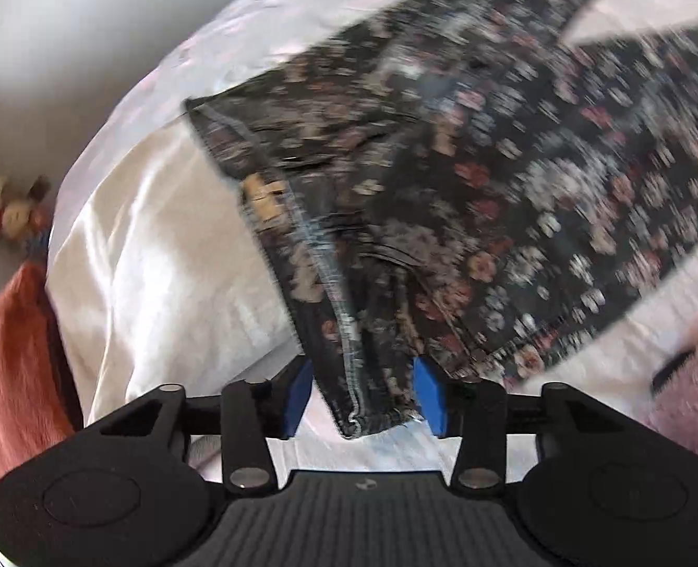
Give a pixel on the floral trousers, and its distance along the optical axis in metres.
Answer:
(467,215), 0.285 metres

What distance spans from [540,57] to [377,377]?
325 millimetres

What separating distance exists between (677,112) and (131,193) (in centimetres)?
52.4

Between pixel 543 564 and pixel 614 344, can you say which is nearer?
pixel 543 564

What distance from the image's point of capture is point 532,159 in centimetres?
28.3

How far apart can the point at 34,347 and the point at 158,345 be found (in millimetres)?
158

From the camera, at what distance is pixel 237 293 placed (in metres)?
0.240

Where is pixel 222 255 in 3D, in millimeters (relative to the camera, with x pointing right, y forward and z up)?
(-85, 253, 18)

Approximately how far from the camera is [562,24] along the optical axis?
0.338 m

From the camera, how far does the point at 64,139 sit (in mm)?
1359

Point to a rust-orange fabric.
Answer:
(12,371)

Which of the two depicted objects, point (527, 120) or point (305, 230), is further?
point (527, 120)

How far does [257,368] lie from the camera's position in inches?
9.92

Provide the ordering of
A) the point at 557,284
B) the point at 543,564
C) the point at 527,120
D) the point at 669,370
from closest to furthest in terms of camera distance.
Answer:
1. the point at 543,564
2. the point at 669,370
3. the point at 557,284
4. the point at 527,120

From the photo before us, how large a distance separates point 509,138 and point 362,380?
9.00 inches

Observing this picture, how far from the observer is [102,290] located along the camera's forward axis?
28.5 cm

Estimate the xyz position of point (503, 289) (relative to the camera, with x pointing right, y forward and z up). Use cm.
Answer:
(10.6, 25.6, -0.5)

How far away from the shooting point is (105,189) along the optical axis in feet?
1.095

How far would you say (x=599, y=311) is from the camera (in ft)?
0.737
